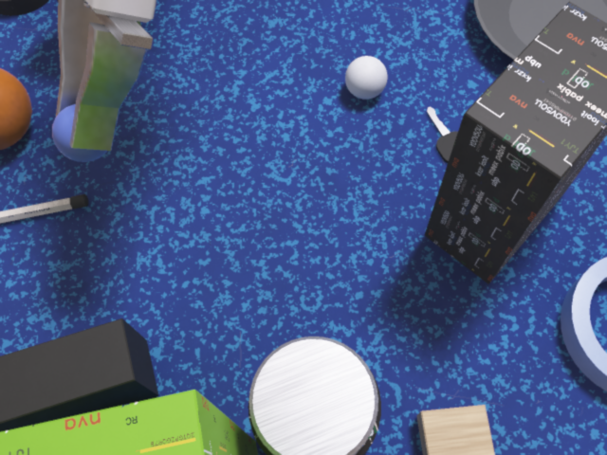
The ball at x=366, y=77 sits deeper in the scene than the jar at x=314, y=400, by 8.1 in.
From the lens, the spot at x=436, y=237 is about 18.8 in away.
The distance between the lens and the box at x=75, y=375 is 15.7 in.
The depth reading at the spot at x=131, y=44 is 11.8 in.
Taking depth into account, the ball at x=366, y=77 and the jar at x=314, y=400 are 11.4 in apart.
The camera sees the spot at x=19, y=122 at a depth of 20.0 in.
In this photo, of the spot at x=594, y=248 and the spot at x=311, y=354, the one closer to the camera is the spot at x=311, y=354.
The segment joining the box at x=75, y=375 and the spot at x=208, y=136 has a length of 8.7 in.
